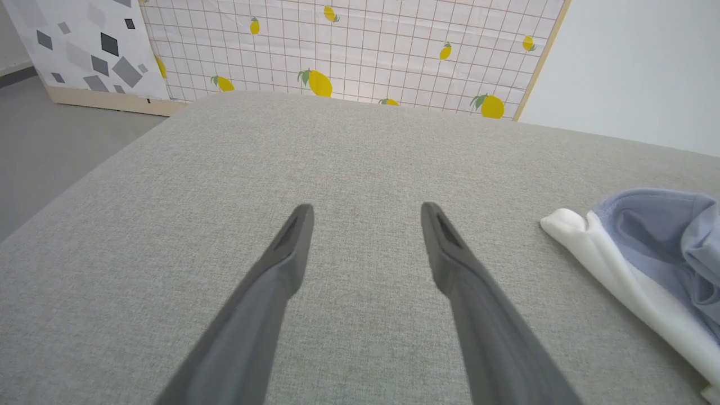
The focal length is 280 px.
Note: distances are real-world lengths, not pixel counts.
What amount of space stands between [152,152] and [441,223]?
33.3 centimetres

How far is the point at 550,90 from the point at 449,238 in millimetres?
1206

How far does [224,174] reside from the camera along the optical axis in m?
0.267

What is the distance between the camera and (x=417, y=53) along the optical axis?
83.8cm

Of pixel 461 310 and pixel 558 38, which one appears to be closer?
pixel 461 310

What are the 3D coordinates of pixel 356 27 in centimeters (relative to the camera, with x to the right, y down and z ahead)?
(-1.0, -48.7, 80.5)

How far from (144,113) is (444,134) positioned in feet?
3.912

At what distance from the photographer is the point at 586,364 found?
0.533 feet

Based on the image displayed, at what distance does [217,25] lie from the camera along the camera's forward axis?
32.69 inches

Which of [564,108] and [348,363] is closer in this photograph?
[348,363]

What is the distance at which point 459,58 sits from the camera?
0.836 m

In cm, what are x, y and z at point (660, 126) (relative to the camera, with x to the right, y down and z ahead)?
(120.7, -26.2, 104.3)

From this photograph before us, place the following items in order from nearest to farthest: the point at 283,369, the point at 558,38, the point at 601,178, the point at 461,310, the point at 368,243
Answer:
1. the point at 461,310
2. the point at 283,369
3. the point at 368,243
4. the point at 601,178
5. the point at 558,38

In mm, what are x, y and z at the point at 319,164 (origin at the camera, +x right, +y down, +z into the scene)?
(-42, -29, 284)

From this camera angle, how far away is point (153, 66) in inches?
36.22

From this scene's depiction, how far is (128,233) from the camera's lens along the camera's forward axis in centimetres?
20.9

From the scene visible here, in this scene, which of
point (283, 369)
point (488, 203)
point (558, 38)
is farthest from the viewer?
point (558, 38)

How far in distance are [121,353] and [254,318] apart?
155 millimetres

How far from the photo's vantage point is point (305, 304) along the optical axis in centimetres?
17.8

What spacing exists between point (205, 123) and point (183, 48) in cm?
75.5

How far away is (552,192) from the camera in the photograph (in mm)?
278

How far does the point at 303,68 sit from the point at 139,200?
0.777 m

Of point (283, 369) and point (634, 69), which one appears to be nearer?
point (283, 369)
